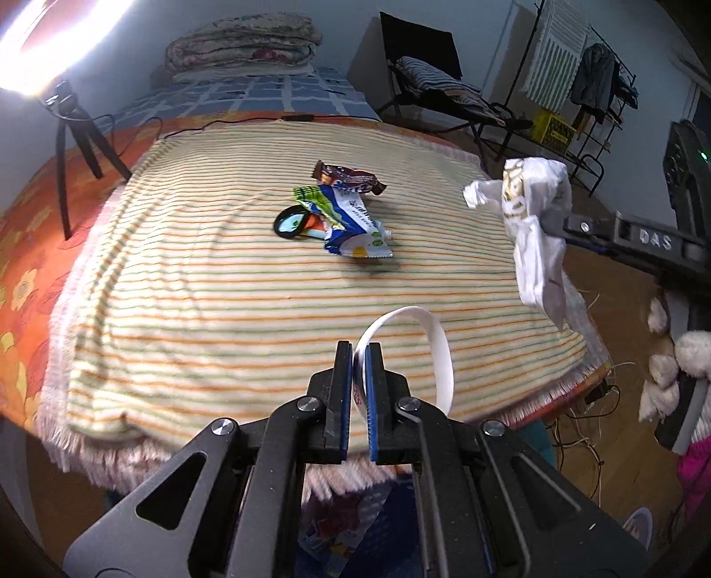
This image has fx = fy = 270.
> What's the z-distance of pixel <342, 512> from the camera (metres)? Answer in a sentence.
The camera is 0.122 m from pixel <342, 512>.
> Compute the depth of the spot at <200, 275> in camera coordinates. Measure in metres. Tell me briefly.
Maybe 0.202 m.
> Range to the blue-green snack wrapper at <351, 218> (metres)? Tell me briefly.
0.245 m or so.
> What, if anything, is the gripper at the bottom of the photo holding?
It is holding a curved white strip between its fingertips.
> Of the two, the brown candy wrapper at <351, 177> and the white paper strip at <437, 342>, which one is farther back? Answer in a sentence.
The brown candy wrapper lies farther out.
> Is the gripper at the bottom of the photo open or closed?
It is nearly closed, with only a narrow gap between its fingers.
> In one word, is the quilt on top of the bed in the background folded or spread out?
Folded
